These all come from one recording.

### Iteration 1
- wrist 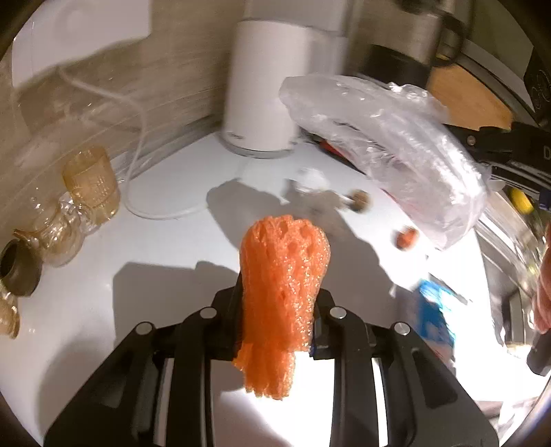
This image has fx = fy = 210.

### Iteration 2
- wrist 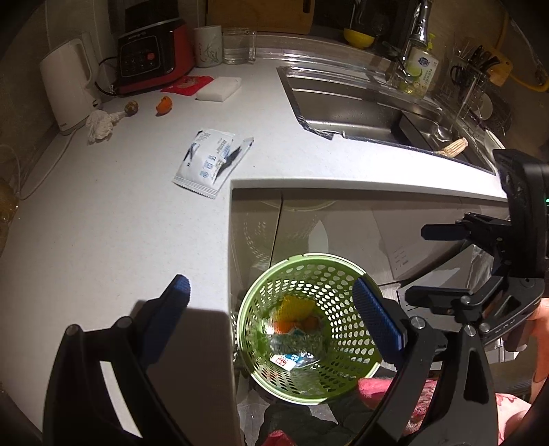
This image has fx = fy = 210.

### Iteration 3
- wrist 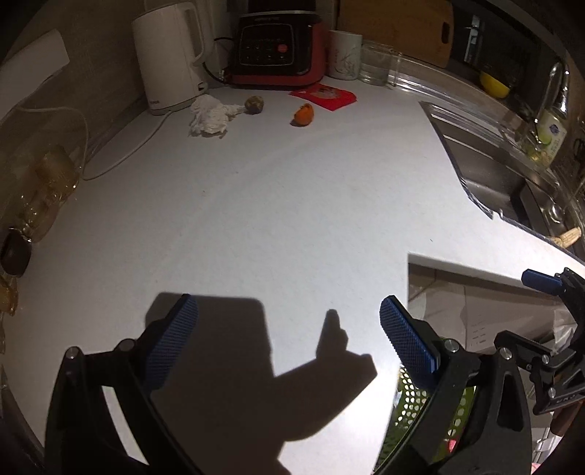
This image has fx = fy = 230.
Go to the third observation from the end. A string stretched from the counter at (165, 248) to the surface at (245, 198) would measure 129mm.
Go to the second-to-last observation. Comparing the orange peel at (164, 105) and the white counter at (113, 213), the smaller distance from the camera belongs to the white counter.
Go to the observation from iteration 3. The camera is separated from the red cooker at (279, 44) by 325mm.
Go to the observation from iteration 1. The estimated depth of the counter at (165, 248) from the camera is 223mm.
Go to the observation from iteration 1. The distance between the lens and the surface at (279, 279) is 80mm.
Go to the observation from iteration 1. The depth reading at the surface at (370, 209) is 320mm.
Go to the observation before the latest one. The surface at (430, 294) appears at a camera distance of 110mm.
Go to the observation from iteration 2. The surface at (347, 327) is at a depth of 432mm.
